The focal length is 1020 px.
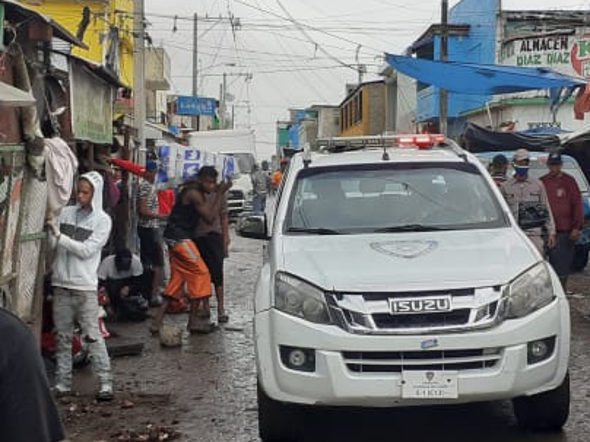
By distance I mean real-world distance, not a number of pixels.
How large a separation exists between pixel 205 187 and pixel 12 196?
3126mm

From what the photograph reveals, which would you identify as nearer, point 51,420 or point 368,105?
point 51,420

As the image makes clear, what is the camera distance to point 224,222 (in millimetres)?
11629

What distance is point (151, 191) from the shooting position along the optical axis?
1309 cm

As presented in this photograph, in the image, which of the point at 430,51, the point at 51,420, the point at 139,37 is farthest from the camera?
the point at 430,51

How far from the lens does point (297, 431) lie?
6288 millimetres

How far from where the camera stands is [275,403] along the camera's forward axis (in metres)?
6.19

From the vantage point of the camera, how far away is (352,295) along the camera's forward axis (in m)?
5.87

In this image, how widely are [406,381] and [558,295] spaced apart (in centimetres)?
110

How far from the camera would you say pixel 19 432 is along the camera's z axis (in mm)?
2287

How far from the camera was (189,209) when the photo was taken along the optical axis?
10.7m

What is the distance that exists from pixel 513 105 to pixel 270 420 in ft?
76.8

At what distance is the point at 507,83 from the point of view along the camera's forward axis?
17245 mm

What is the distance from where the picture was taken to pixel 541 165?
17.2 meters

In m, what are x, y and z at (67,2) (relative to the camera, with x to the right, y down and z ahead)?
(-6.30, -6.12, 29.20)

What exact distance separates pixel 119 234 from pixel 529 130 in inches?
543

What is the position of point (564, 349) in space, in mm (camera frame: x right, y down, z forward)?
(1622, 774, 6045)

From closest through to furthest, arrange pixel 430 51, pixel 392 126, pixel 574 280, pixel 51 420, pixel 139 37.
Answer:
pixel 51 420, pixel 574 280, pixel 139 37, pixel 430 51, pixel 392 126

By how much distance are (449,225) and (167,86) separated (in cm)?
4350

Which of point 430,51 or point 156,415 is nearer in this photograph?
point 156,415

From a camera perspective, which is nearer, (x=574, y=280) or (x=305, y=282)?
(x=305, y=282)

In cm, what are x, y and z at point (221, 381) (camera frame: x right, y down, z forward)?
(-61, 136, 870)

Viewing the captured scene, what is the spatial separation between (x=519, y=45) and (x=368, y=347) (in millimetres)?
25282
